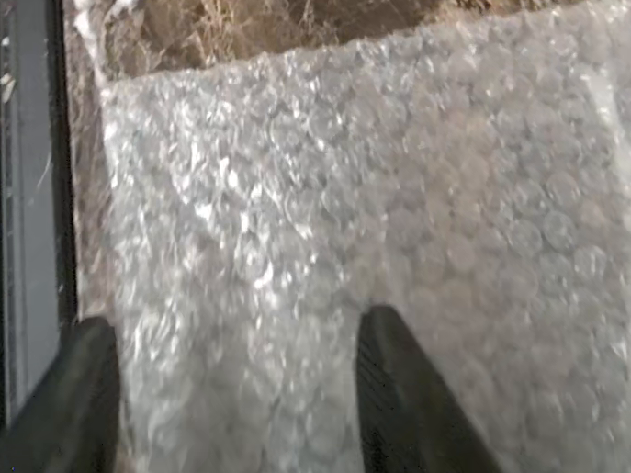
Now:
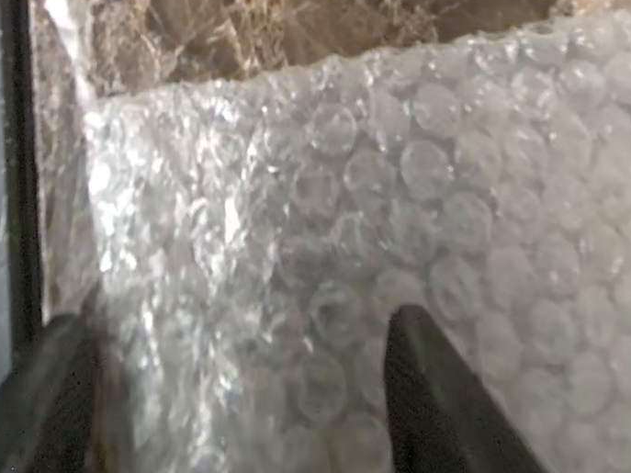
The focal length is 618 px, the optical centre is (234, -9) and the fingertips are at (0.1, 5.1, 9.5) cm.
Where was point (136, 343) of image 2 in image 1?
[132, 230]
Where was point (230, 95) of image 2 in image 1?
[196, 79]
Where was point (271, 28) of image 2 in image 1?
[224, 37]
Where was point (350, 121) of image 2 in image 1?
[274, 95]
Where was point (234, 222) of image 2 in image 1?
[197, 157]
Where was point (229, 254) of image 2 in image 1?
[193, 177]
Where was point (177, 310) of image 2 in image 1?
[160, 214]
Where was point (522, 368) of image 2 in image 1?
[383, 250]
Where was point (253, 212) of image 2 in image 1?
[209, 151]
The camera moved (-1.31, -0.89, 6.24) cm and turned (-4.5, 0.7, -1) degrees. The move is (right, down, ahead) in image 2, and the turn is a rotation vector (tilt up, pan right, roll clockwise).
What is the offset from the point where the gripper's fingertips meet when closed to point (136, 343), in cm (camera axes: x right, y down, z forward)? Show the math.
Same point in image 1: (132, 230)
Lens distortion: small
Corrected for the turn = (132, 230) rotated by (4.5, -0.7, 1) degrees = (123, 174)
Disparity in y = 174 - 343 = -169 px
Pixels from centre = 174 - (-9) = 183 px
Depth = (focal length * move down - pixels from centre * move ahead) / disparity = (618 * (-0.89) - 183 * 6.24) / (-169) = (-550.02 - 1141.92) / (-169) = -1691.94 / (-169) = 10.0 cm
Right of the camera ≈ -1.6 cm
Down from the camera ≈ 5.3 cm
From the fingertips = (right, down, depth) - fingertips = (-1.6, 5.3, 10.0) - (0.1, 5.1, 9.5) = (-1.7, 0.2, 0.5) cm
If I closed now, would that point be between the fingertips? yes
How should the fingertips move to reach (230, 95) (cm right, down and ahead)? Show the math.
Same point in image 1: (196, 79)
Lens distortion: small
Corrected for the turn = (196, 79) rotated by (4.5, -0.7, 1) degrees = (188, 29)
Disparity in y = 29 - 95 = -66 px
Pixels from centre = 29 - (-9) = 38 px
Depth = (focal length * move down - pixels from centre * move ahead) / disparity = (618 * (-0.89) - 38 * 6.24) / (-66) = (-550.02 - 237.12) / (-66) = -787.14 / (-66) = 11.9 cm
Right of the camera = (x - centre x) * depth / focal length = (230 - 234) * 11.9 / 618 = -0.1 cm
Down from the camera = (y - centre y) * depth / focal length = (95 - (-9)) * 11.9 / 618 = 2.0 cm
From the fingertips = (right, down, depth) - fingertips = (-0.1, 2.0, 11.9) - (0.1, 5.1, 9.5) = (-0.2, -3.1, 2.4) cm
If I closed now, would that point be between the fingertips? no
